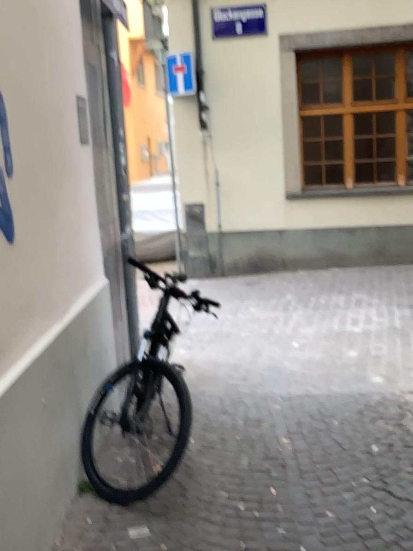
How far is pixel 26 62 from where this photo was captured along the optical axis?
10.6ft

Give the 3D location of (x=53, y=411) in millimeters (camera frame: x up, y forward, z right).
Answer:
(-574, 3193, -644)

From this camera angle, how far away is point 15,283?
9.22ft

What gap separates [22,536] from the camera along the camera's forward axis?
103 inches

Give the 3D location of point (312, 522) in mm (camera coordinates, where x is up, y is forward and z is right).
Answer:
(-1066, 3215, 459)

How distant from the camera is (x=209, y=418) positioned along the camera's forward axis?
15.1ft

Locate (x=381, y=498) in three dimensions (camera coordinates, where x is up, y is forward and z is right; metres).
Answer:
(-1.02, 3.39, 0.80)

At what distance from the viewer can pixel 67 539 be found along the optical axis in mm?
3090

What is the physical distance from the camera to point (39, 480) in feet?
9.55

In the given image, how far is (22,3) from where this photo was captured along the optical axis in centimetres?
321

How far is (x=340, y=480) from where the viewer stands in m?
3.62

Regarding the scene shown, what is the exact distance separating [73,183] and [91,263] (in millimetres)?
591

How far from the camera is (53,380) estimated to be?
3227 millimetres
